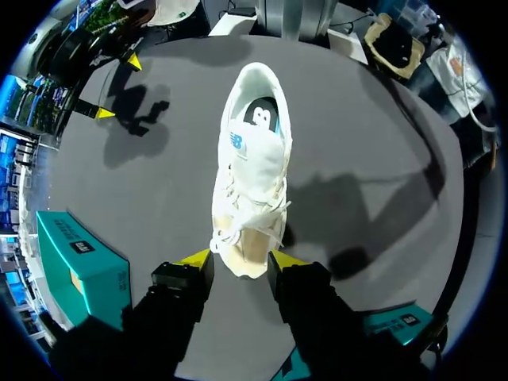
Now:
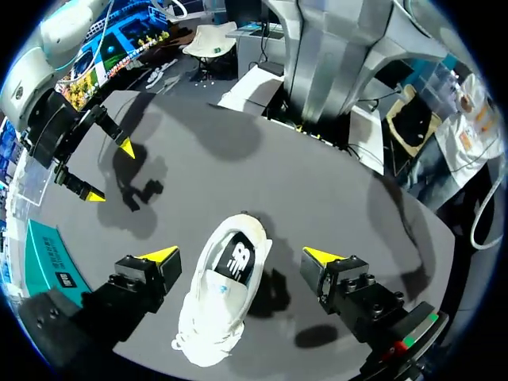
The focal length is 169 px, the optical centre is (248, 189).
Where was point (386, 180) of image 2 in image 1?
[374, 69]
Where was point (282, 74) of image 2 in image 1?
[253, 14]
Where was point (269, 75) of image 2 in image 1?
[241, 17]
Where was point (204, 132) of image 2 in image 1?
[197, 55]
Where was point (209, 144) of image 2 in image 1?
[205, 60]
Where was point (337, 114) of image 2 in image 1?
[315, 34]
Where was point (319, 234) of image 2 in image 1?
[327, 104]
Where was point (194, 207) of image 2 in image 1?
[204, 105]
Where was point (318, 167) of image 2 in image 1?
[308, 57]
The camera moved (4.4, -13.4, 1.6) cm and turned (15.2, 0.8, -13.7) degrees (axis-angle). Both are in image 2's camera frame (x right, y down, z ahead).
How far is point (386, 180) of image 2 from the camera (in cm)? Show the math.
Match in image 1: (374, 69)
Lens distortion: too large to triangulate
Estimated depth ≈ 32.1 cm
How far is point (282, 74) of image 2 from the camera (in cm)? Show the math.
Match in image 1: (253, 14)
Lens distortion: too large to triangulate
Estimated depth ≈ 78.1 cm
